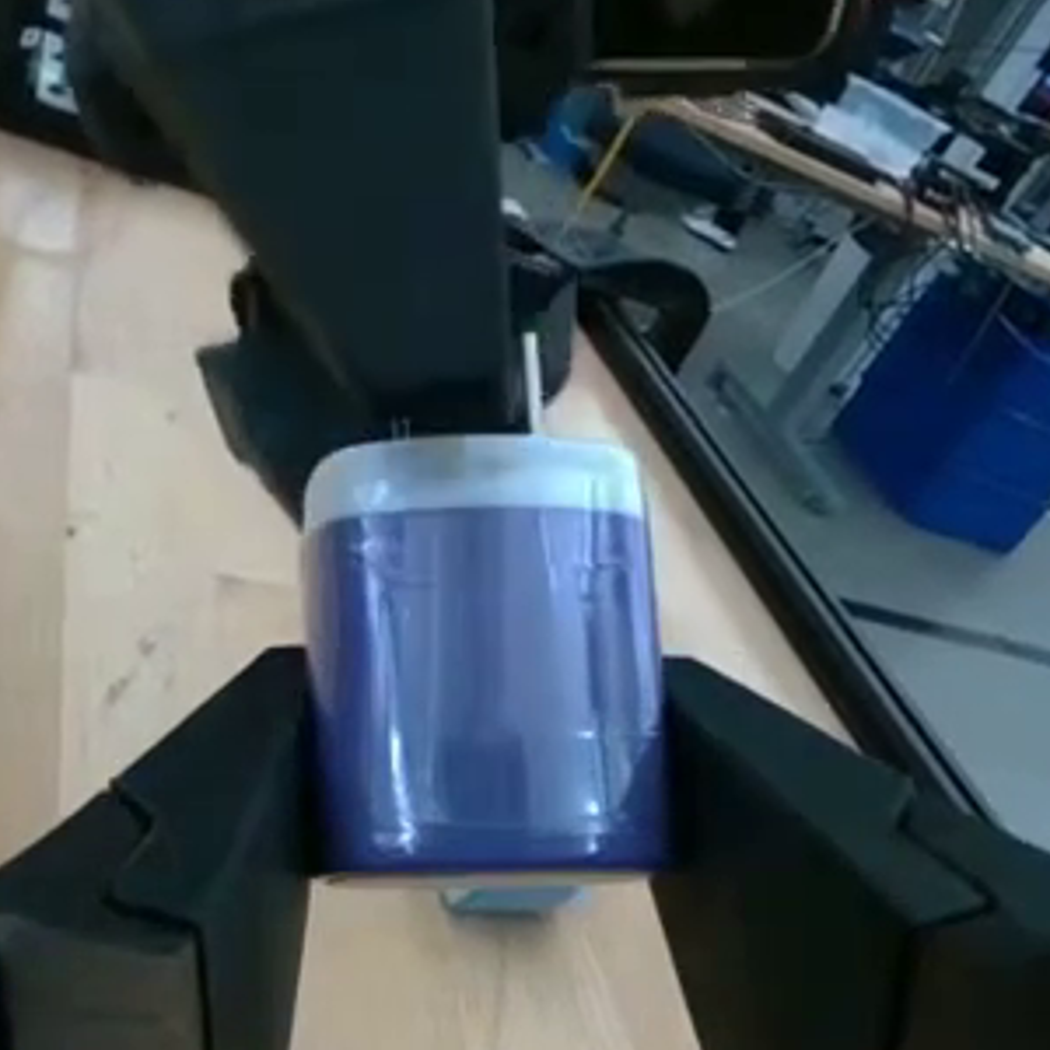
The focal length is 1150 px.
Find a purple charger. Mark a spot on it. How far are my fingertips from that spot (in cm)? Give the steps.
Where the fingertips would meet: pixel (471, 698), depth ≈ 10.9 cm
Purple charger: pixel (481, 586), depth ≈ 8.5 cm
Forward = object depth - fingertip depth = 8.5 - 10.9 = -2.4 cm
Right of the fingertips ≈ -0.2 cm
Down from the fingertips ≈ -1.2 cm
Total distance = √(forward² + right² + down²) = √((-2.4)² + (-0.2)² + (-1.2)²) = 2.7 cm
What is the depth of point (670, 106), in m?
2.235
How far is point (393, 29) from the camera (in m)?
0.091
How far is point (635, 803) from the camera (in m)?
0.084
